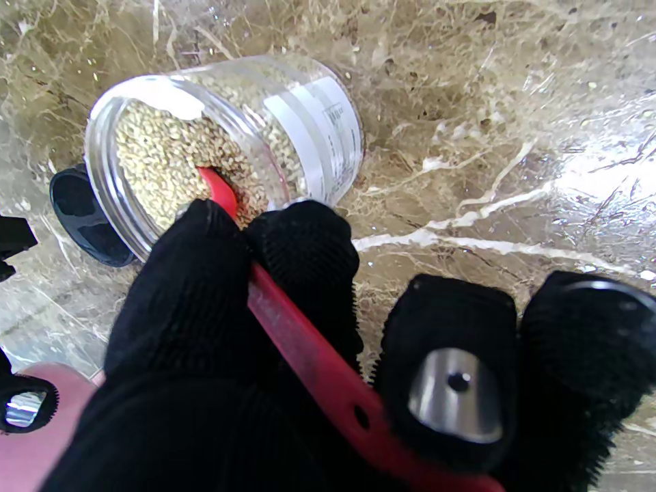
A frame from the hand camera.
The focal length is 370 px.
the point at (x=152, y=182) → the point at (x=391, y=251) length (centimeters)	13.1
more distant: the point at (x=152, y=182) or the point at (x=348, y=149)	point at (x=348, y=149)
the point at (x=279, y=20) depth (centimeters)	17.3
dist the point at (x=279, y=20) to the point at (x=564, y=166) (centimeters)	14.2
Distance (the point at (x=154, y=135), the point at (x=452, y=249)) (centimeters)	15.2
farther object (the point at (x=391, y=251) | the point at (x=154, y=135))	point at (x=391, y=251)
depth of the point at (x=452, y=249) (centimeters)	20.2
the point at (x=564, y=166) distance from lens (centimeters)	16.5
